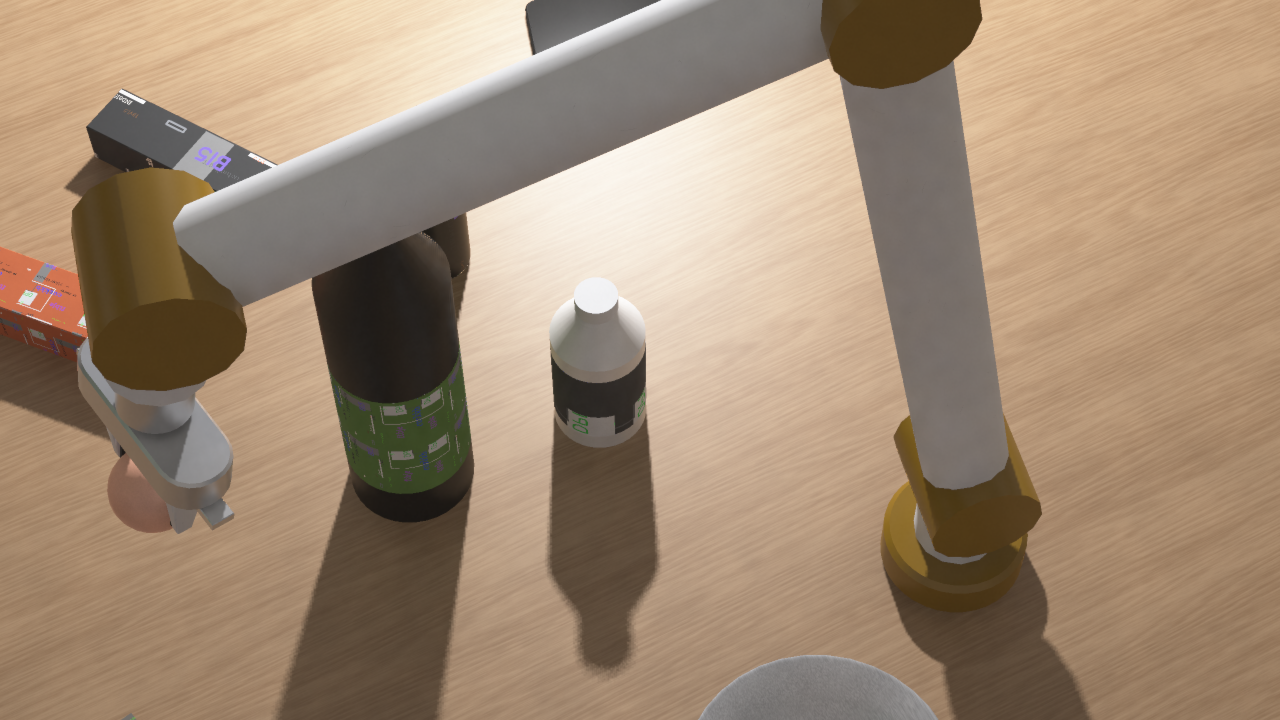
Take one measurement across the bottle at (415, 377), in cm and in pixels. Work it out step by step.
Actual span ≈ 8.6 cm
Edge pixels: (333, 394), (462, 368)
Apparent span = √((462 - 333)² + (394 - 368)²) = 132 px
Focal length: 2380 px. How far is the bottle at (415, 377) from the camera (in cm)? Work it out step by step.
Depth = focal length · actual span / apparent span = 2380 · 8.6 / 132 = 155.1 cm
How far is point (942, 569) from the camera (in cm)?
161.0
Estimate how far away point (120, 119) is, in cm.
182.9
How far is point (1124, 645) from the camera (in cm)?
161.6
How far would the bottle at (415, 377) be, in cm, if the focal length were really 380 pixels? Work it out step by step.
Depth = focal length · actual span / apparent span = 380 · 8.6 / 132 = 24.8 cm
